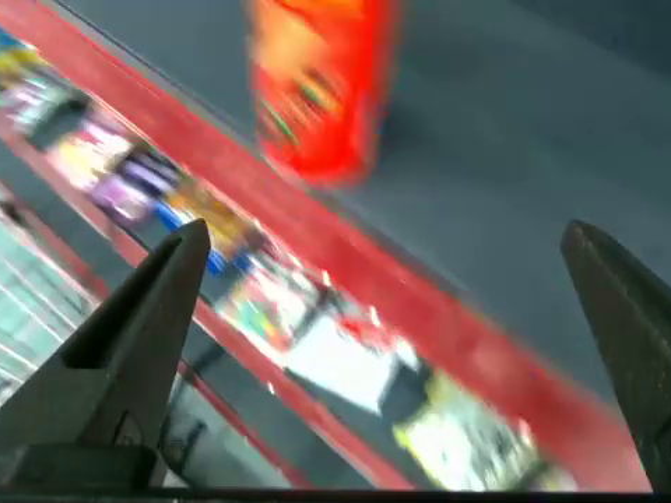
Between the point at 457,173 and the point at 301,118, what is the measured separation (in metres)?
0.113

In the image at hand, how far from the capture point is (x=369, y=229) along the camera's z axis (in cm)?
25.0

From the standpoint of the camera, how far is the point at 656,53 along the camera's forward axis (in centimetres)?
36.5

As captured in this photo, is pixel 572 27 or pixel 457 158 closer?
pixel 457 158

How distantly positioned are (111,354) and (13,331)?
132.6 centimetres

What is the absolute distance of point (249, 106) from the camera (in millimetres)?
294

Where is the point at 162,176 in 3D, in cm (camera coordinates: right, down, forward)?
(-28.5, -12.3, 77.2)

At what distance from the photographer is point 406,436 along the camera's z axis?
582mm

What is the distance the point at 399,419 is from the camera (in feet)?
1.975

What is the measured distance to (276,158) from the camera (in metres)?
0.251

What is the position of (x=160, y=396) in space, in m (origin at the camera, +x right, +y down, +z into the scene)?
(-0.035, 0.029, 0.094)

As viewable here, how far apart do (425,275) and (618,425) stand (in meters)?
0.109

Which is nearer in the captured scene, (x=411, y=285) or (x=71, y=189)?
(x=411, y=285)

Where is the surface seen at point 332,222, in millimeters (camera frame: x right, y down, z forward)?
(-1, -16, 255)

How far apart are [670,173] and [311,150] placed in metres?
0.241

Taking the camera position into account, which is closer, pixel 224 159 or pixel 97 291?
pixel 224 159

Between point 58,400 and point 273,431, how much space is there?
97.9cm

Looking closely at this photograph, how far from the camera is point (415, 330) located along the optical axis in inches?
9.50

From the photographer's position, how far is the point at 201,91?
29.9 centimetres

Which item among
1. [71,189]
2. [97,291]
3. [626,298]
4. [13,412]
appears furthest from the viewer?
[97,291]

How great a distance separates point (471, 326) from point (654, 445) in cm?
14.3

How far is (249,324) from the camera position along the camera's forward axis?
65.0cm

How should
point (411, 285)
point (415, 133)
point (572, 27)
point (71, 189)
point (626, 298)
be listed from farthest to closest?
point (71, 189) → point (572, 27) → point (415, 133) → point (411, 285) → point (626, 298)
